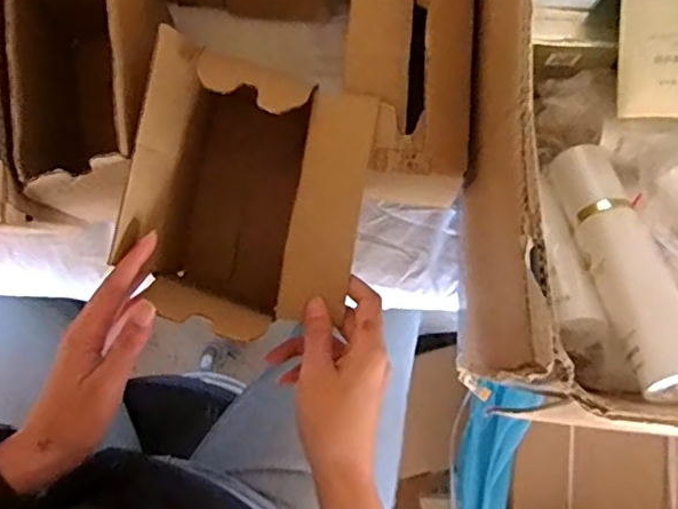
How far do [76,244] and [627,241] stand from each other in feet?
1.45

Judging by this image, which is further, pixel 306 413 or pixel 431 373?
pixel 431 373

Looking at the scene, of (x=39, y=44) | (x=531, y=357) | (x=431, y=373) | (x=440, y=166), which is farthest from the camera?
(x=431, y=373)

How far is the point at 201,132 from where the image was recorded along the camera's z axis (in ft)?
1.87

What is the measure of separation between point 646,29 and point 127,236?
0.35 metres

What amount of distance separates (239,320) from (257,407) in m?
0.25

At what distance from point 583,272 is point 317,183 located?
0.611ft

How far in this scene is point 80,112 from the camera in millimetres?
614

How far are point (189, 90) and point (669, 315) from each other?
0.34m

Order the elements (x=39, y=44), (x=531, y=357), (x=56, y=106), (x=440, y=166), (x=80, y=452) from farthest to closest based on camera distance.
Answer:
(x=56, y=106) → (x=39, y=44) → (x=440, y=166) → (x=80, y=452) → (x=531, y=357)

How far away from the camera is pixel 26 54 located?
1.759 ft

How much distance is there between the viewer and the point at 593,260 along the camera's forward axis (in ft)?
1.38

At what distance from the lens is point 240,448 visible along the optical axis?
637 mm

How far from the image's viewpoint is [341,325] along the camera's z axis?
460 mm

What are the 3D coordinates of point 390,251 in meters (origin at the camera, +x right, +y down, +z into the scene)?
(0.045, -0.004, 0.593)

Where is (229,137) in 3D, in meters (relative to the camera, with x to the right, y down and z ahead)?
(-0.101, -0.107, 0.582)

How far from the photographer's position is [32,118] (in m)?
0.59

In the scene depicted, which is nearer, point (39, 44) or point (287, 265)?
point (287, 265)

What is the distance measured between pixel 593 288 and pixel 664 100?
0.405 feet

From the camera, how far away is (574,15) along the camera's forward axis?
1.452 feet

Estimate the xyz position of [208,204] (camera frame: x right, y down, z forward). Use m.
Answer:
(-0.118, -0.046, 0.581)

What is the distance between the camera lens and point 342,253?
46.6cm
